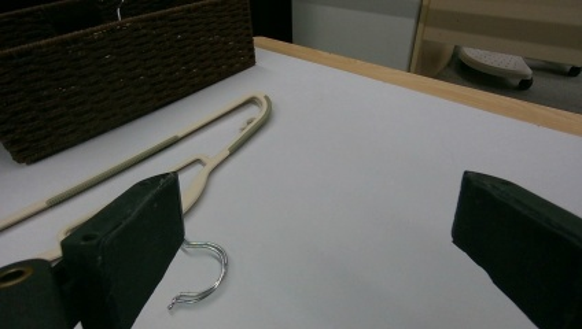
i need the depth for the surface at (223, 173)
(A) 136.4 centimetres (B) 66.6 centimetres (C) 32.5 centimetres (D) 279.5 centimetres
(C)
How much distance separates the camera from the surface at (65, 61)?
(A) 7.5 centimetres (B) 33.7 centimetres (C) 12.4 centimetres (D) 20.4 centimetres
(B)
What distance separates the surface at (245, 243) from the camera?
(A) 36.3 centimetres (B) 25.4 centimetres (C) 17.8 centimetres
(B)
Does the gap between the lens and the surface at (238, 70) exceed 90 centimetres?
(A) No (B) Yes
(A)
